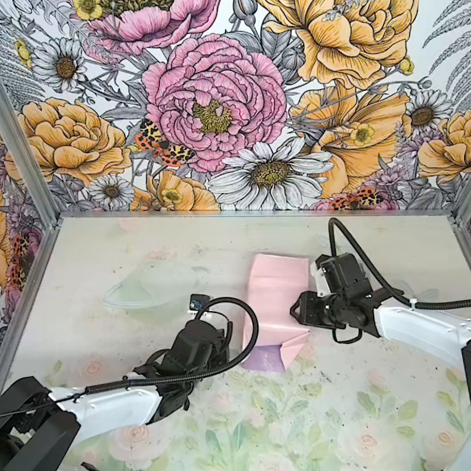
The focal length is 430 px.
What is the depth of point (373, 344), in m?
0.98
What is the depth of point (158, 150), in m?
1.13
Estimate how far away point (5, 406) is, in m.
0.47
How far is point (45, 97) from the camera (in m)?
1.01
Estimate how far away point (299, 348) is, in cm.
95.6
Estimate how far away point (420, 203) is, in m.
1.28
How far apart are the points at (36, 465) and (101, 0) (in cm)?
83.7
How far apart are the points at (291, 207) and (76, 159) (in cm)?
61.5
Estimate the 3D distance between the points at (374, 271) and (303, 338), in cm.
31.8
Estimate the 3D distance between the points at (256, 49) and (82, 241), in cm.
67.8
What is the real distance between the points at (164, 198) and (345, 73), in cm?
58.7
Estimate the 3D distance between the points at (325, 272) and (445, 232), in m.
0.63
